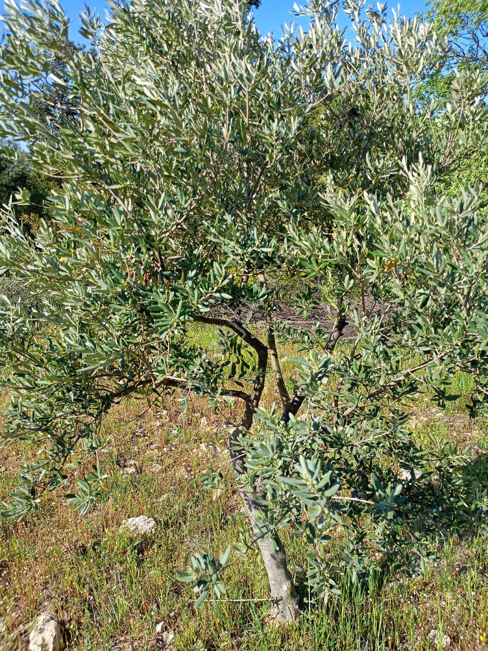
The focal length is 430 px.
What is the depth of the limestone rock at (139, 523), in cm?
379.9
